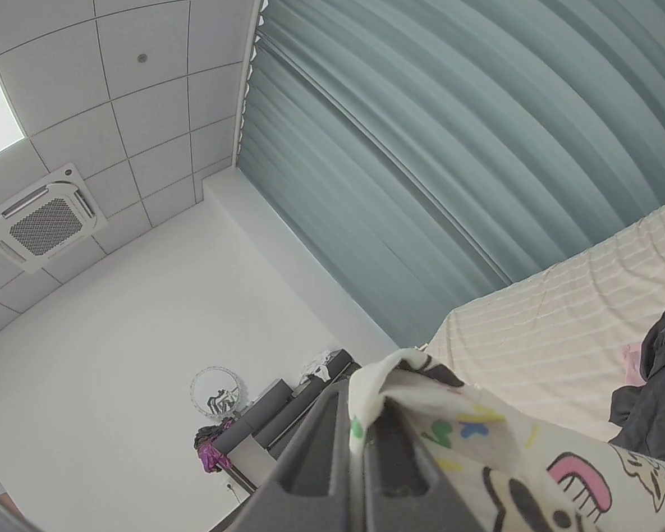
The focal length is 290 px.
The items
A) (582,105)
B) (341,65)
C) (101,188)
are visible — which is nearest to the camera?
(582,105)

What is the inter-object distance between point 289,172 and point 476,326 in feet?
6.701

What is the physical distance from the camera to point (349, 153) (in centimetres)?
194.8

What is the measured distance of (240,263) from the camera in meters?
3.195

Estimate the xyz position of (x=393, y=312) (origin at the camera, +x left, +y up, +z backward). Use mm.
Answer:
(-574, -452, -2729)

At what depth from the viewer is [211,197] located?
315.3cm

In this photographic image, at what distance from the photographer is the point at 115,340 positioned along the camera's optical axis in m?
2.577

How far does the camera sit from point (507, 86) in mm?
1023

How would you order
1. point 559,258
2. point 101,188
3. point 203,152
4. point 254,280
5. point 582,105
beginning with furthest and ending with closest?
1. point 254,280
2. point 203,152
3. point 101,188
4. point 559,258
5. point 582,105

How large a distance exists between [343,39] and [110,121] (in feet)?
5.666

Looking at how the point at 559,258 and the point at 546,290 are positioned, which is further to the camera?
the point at 559,258

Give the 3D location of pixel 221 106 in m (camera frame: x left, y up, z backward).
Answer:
(1.043, 1.448, -2.348)

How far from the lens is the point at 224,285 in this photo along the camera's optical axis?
3.072 metres

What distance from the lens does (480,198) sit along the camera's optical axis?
1.470m

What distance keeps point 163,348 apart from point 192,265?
941mm

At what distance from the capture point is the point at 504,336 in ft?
3.451

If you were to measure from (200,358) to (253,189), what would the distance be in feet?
6.310

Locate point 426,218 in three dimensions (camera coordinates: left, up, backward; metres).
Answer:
(-0.614, 0.302, -1.810)

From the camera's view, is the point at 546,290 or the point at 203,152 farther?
the point at 203,152

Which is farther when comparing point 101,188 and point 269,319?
point 269,319

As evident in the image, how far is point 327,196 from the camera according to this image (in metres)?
2.401

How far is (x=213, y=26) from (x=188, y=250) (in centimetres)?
229.1

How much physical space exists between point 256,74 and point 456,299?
97.03 inches
